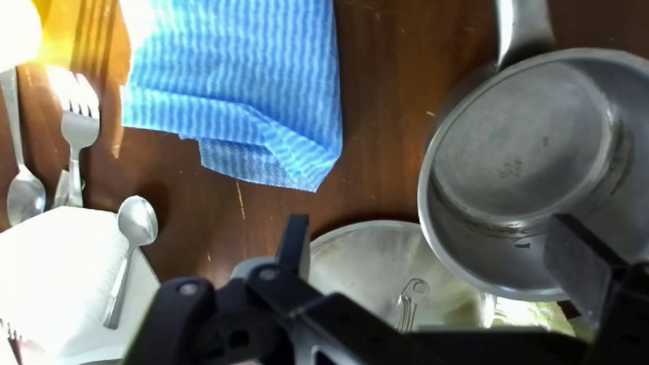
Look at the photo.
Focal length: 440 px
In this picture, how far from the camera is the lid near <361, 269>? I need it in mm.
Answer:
About 364 mm from the camera.
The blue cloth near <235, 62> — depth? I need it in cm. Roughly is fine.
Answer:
Around 30 cm.
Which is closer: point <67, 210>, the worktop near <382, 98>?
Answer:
Closer: the worktop near <382, 98>
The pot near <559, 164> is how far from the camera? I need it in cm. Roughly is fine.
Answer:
About 31 cm.
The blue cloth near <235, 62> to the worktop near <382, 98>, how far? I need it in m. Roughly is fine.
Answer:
Just about 0.10 m.
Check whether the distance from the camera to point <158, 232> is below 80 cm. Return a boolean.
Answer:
True
